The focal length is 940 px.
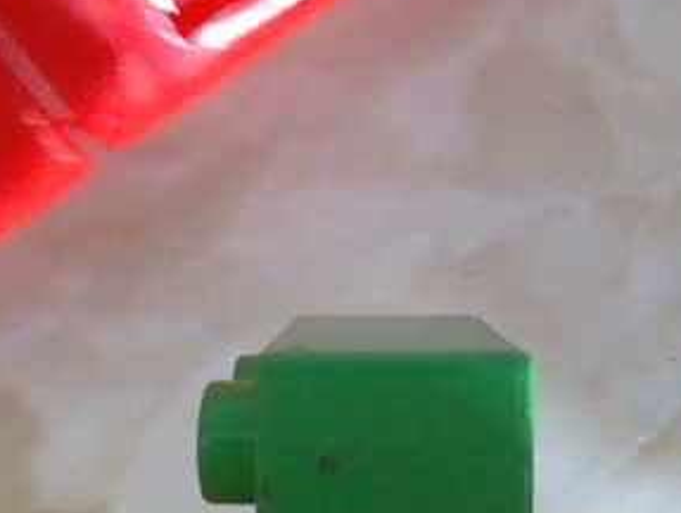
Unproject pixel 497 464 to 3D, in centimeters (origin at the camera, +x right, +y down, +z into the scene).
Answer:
(1.1, 1.4, 6.3)

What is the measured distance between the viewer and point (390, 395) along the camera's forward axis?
63 millimetres

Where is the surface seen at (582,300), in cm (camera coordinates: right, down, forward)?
(3.7, 0.7, 14.1)

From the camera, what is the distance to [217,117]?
143 mm

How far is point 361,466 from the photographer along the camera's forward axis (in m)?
0.063

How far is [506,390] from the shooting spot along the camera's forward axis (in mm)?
63

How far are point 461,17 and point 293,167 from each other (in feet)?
0.114

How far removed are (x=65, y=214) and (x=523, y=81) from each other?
0.239 feet

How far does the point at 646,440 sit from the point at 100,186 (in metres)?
0.091

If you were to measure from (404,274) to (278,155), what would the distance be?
26 mm

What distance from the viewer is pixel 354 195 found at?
0.143 meters

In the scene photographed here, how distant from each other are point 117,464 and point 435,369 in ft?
0.293

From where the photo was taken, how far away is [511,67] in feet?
0.472

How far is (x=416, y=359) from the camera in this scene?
64 millimetres

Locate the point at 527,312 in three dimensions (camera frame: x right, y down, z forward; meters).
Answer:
(0.028, 0.008, 0.141)

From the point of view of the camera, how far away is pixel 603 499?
0.139 meters

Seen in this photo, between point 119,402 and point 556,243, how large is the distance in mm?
70

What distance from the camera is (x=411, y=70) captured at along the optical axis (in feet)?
0.472
